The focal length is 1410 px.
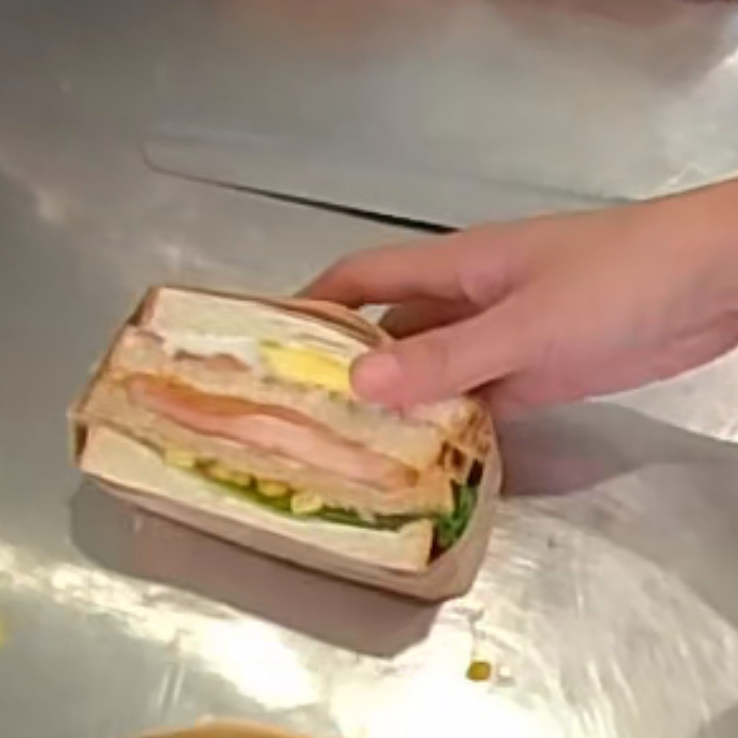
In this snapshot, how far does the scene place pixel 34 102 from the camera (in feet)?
1.898

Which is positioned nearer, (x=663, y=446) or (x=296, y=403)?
(x=296, y=403)

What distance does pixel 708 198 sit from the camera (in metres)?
0.427

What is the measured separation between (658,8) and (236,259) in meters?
0.216

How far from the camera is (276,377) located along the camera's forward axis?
1.469 feet

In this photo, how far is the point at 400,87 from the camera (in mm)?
585

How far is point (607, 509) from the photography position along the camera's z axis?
0.502 meters

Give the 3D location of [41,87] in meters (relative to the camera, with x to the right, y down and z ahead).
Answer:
(-0.135, -0.117, 0.583)

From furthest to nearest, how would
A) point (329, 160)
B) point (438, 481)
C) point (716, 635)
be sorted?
point (329, 160) > point (716, 635) > point (438, 481)

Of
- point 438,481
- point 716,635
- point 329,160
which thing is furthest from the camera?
point 329,160

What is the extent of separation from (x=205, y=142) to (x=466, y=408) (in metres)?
0.189

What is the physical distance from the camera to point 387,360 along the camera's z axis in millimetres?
428

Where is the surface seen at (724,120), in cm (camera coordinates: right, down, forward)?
(14.8, -10.4, 58.2)

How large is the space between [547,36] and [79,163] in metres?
0.206

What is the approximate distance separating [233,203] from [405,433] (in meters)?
0.165

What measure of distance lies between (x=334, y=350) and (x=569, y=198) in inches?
6.01

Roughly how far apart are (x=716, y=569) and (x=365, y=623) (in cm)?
12.5

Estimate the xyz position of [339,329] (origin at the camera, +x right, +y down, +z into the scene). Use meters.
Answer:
(-0.009, -0.013, 0.451)

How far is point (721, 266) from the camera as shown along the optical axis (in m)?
0.414

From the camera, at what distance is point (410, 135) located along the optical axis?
57.1 centimetres

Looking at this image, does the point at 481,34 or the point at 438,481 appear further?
the point at 481,34

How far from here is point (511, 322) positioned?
424 millimetres

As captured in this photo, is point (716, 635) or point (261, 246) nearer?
point (716, 635)
